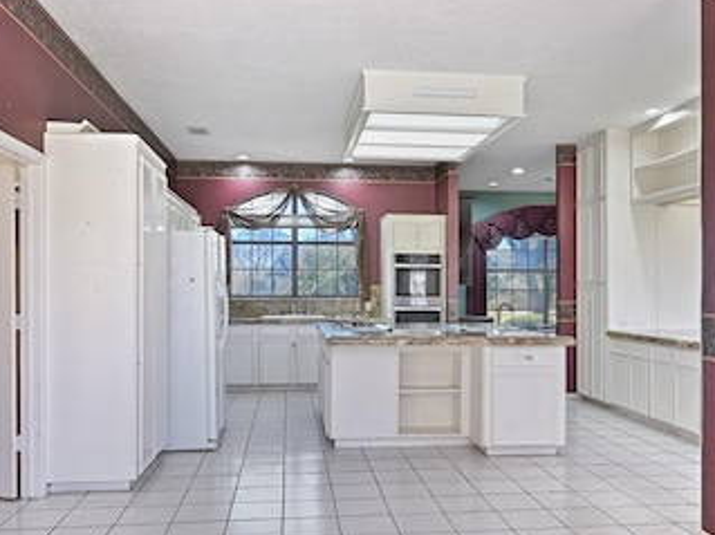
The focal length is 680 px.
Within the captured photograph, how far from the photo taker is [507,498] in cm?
397

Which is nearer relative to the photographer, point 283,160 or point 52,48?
point 52,48

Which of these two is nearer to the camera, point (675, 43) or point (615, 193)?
point (675, 43)

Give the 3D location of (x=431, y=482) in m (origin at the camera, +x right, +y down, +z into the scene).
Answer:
(0.47, 1.37, 4.31)

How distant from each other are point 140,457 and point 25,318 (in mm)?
1086

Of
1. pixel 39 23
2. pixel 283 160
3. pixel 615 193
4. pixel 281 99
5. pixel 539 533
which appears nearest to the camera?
pixel 539 533

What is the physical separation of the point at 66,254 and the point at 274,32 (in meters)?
1.86

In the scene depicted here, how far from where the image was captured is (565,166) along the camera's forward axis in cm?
790

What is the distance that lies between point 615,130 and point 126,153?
4876 millimetres

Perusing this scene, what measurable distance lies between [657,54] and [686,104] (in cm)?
150

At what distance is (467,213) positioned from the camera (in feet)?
35.5

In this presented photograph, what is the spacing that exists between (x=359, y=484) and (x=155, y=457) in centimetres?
153

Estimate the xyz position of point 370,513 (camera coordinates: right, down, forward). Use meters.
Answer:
(0.07, 1.35, 3.70)

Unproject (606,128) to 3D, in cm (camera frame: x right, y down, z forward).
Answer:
(248, -138, 686)

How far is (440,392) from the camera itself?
550 cm

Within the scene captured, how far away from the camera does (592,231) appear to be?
7.26 m

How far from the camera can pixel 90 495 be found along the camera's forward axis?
4.04 metres

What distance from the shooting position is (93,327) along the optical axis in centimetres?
412

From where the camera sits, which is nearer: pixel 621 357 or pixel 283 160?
pixel 621 357

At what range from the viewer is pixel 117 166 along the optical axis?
13.6 feet

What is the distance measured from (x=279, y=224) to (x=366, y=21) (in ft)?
16.3

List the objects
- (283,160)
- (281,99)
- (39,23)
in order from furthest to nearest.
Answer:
(283,160) → (281,99) → (39,23)

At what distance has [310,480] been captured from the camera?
14.3 ft
